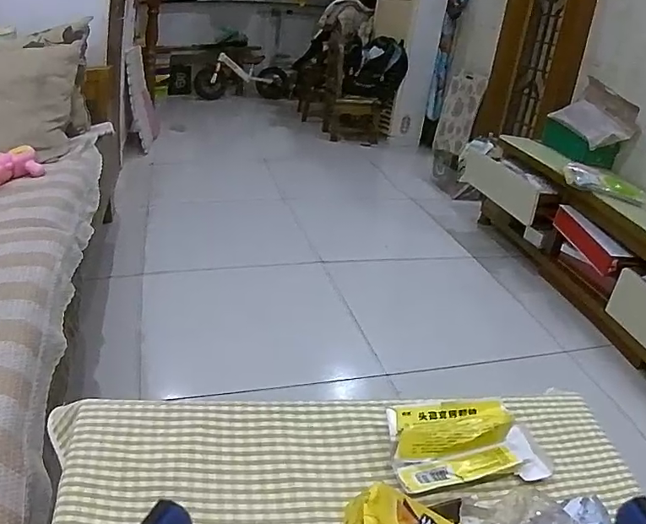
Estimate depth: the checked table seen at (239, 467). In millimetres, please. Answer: 412mm.
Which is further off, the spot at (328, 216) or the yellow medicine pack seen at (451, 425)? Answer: The spot at (328, 216).
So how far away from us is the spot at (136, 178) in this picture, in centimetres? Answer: 242.4cm.
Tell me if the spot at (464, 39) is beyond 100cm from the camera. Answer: Yes.
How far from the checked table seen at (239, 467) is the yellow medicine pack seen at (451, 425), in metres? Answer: 0.188m.
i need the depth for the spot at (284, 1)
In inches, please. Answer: 170.9in.
